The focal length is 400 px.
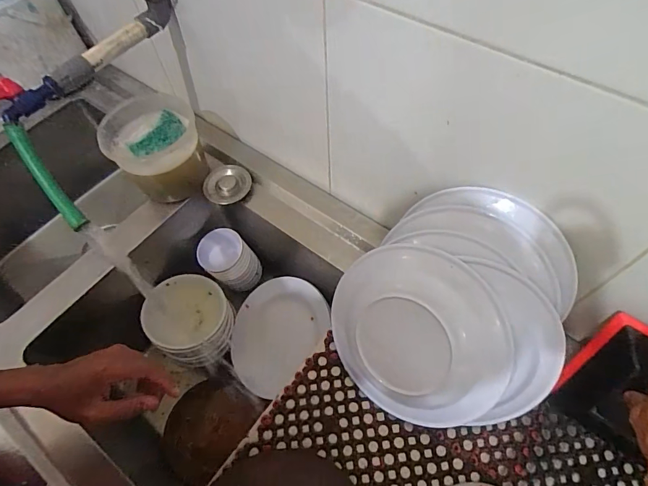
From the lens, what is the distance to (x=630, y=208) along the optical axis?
37.5 centimetres

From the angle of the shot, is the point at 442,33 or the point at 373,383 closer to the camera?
the point at 442,33

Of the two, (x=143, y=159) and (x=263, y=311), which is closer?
(x=143, y=159)

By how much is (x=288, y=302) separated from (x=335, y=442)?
323 millimetres

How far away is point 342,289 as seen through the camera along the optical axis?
519 millimetres

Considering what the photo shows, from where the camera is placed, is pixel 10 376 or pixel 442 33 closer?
pixel 442 33

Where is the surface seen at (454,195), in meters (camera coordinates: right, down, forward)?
(0.156, -0.057, 0.479)

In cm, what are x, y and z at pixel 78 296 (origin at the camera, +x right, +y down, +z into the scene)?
(-38.5, 8.4, 62.5)

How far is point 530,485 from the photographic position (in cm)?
48.8

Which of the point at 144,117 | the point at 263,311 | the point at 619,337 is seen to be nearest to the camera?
the point at 619,337

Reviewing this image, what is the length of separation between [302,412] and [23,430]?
15.04 inches

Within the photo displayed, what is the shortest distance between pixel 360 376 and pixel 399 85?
1.187ft

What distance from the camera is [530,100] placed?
363mm

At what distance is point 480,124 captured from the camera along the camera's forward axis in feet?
1.36

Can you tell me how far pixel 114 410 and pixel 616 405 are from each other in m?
0.56

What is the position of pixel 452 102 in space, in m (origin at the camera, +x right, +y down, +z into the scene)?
(0.133, -0.145, 0.413)

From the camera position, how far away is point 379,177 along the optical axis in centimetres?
59.2

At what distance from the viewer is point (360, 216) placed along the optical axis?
26.60 inches

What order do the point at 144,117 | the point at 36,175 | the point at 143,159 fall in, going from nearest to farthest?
the point at 36,175 → the point at 143,159 → the point at 144,117

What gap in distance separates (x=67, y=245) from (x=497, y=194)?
617 mm

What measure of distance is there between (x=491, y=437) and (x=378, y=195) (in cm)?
36.7

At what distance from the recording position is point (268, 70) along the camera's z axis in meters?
0.60

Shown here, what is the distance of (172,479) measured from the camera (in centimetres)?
68.9
